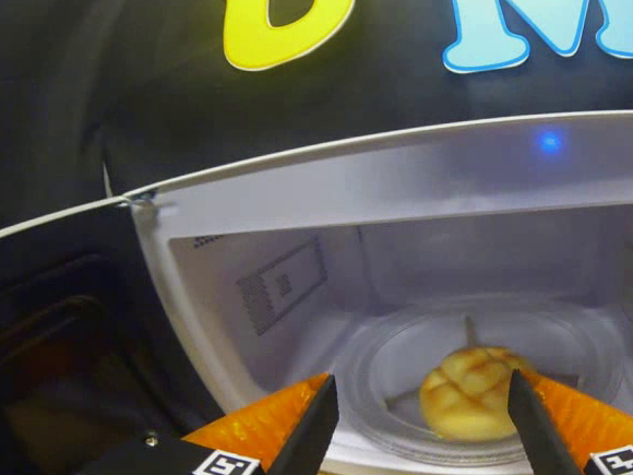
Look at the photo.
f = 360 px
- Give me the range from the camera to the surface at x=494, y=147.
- 77 mm
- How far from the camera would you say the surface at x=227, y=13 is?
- 532 mm
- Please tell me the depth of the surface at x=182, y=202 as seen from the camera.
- 145 mm
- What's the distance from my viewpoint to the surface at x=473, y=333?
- 275 mm
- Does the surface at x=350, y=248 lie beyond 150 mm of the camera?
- yep
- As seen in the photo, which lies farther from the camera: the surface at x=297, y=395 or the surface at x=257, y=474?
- the surface at x=297, y=395
